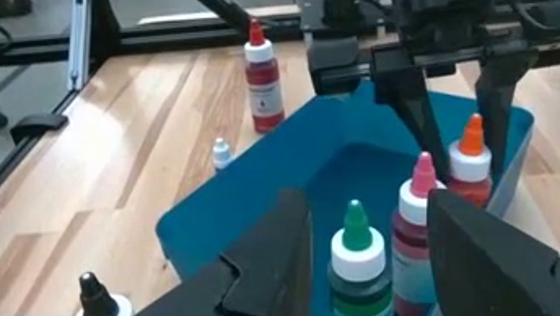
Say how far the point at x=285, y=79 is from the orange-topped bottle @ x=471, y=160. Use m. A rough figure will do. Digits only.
0.40

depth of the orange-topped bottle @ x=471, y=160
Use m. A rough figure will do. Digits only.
0.31

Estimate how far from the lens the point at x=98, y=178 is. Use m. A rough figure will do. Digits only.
0.54

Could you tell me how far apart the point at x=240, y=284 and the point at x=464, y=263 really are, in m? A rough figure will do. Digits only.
0.04

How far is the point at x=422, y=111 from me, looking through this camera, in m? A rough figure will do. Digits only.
0.33

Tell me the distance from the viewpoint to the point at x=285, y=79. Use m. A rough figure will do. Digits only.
0.68

